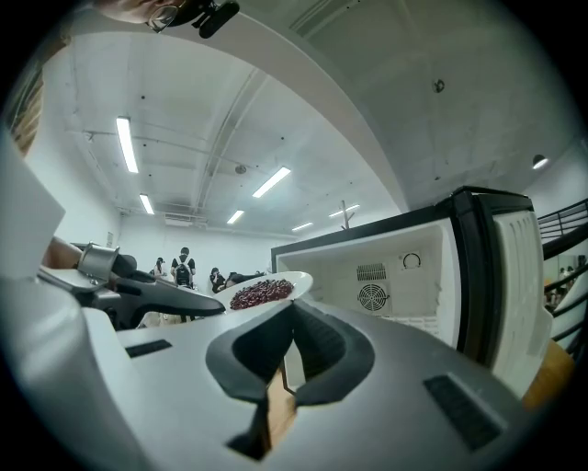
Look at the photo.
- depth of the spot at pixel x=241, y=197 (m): 4.4
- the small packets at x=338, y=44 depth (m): No small packets in view
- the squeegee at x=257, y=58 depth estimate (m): Squeegee not visible
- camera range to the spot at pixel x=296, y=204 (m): 5.4
